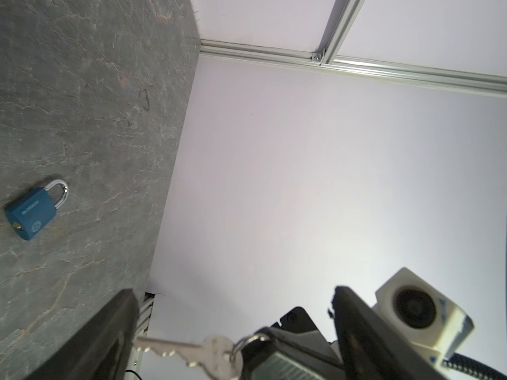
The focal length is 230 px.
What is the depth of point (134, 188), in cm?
44.6
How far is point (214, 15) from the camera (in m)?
0.655
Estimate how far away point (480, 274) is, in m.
0.617
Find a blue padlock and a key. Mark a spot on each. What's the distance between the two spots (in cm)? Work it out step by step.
Blue padlock: pixel (30, 213), depth ≈ 22.6 cm
Key: pixel (217, 344), depth ≈ 9.5 cm
Difference in the image plane ≈ 19.0 cm
Depth difference = 22.6 − 9.5 = 13.1 cm
Total distance = √(difference in the image plane² + depth difference²) = √(19.0² + 13.1²) = 23.1 cm
